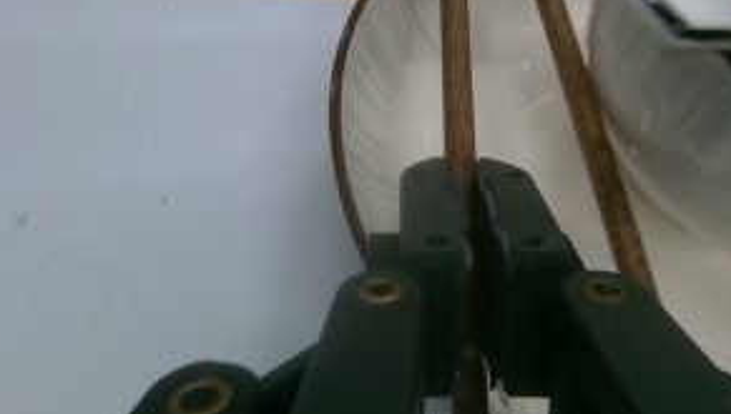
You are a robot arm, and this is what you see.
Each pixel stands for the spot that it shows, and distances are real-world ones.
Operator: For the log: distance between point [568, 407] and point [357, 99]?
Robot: 8.3 centimetres
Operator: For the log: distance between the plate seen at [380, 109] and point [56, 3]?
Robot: 9.9 centimetres
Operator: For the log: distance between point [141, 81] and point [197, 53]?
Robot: 1.7 centimetres
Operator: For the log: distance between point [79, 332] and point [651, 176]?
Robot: 13.0 centimetres
